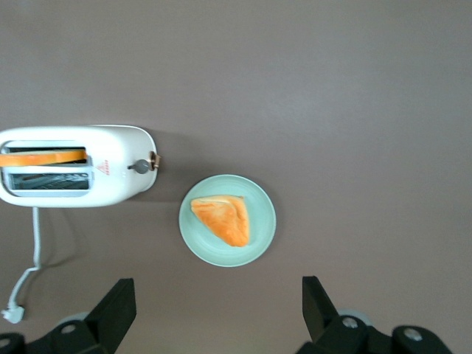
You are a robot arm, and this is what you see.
Give me the side offset to the pale green plate at pixel x=262, y=221, measured from the fingertips.
=> 5.7 cm right
Give me the side offset to the cream-white toaster at pixel x=117, y=184, measured from the fingertips.
=> 18.1 cm left
Along the tool's pointing axis, how far past the tip is the cream-white toaster at pixel x=117, y=184?
=> 28.9 cm
